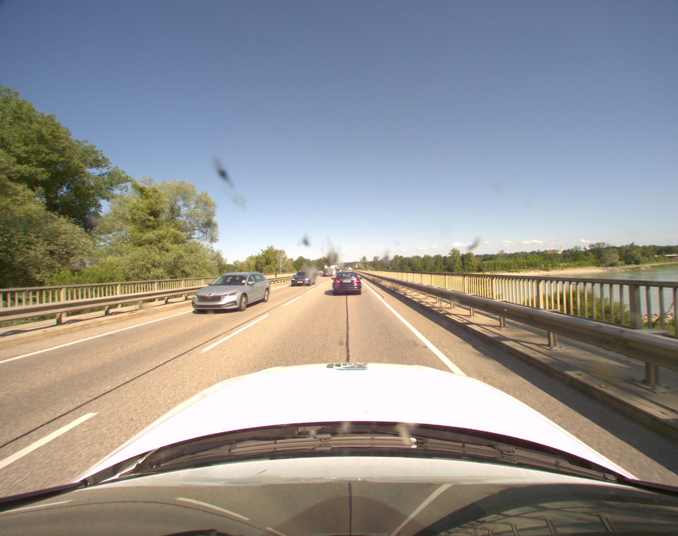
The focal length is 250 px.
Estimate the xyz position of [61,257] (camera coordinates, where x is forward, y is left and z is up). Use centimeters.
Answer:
(1645, 1829, 59)

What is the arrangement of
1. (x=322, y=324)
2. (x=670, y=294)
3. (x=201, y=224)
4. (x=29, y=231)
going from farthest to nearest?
(x=201, y=224), (x=29, y=231), (x=322, y=324), (x=670, y=294)

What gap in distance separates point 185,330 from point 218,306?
83.6 inches

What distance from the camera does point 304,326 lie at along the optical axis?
6.92 metres

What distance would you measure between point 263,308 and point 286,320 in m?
3.08

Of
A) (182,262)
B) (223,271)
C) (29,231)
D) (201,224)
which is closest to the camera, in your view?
(29,231)

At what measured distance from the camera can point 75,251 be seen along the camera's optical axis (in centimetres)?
1676

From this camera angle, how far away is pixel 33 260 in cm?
1511

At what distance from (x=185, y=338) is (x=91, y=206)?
58295 millimetres

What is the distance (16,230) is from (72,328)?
1373 cm

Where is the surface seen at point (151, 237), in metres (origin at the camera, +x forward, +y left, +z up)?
(23.37, 17.74, 2.66)

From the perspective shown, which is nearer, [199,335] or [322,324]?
[199,335]

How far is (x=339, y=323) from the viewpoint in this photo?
7.31m

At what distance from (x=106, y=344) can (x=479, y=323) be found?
28.2 feet

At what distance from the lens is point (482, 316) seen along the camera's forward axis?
22.2 ft

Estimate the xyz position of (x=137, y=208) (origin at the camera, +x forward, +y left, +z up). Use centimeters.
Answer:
(2263, 1839, 510)

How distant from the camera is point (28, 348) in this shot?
18.1 feet

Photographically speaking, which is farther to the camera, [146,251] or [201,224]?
[201,224]

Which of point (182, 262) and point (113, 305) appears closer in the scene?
point (113, 305)

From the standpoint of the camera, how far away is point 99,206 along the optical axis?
5085 cm

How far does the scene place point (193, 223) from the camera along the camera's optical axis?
3075 centimetres

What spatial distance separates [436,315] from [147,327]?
874 cm

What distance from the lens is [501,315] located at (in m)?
4.87
